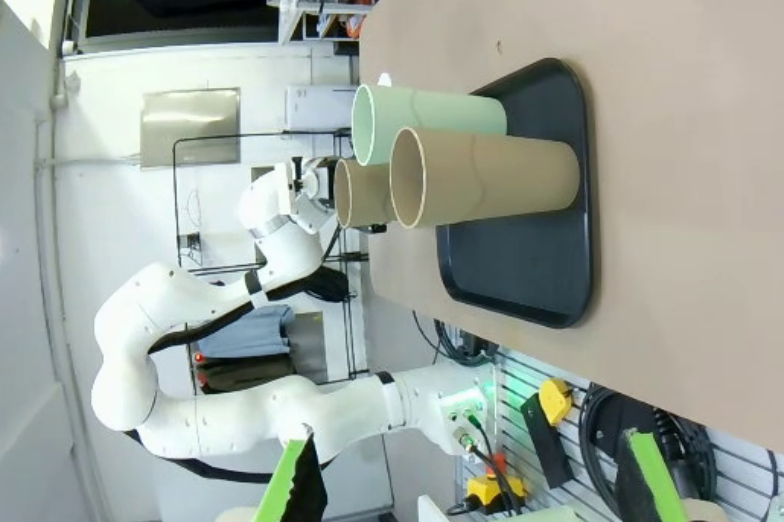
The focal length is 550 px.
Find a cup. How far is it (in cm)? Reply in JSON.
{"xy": [382, 111], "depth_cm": 52.2}
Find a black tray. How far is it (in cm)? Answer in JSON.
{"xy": [524, 265], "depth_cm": 60.2}
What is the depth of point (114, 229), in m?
3.701
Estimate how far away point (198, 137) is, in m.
3.817
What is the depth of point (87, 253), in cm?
364.4
